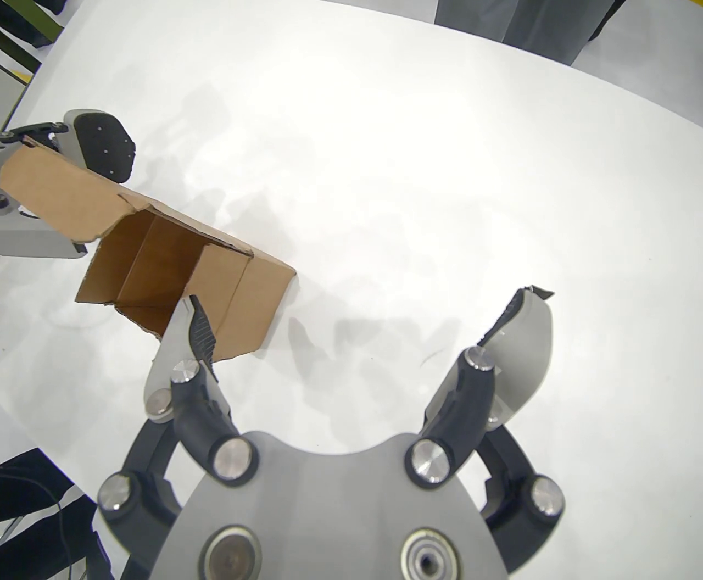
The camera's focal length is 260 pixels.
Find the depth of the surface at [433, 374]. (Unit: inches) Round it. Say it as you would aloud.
Eight inches.
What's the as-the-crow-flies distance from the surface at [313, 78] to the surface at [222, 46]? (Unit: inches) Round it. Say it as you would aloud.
Five inches.
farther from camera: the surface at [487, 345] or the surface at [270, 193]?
The surface at [270, 193].
